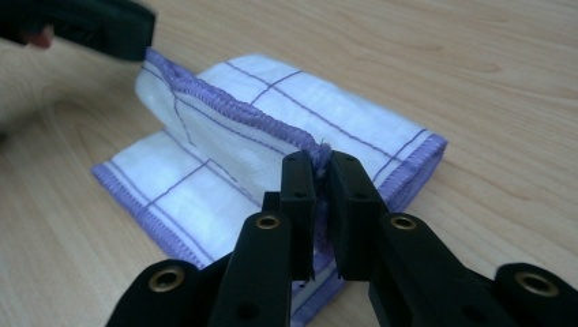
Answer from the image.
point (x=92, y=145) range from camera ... 0.201 m
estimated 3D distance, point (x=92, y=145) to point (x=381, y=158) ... 0.188 m
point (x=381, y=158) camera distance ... 0.138 m
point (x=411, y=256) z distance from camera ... 0.056 m
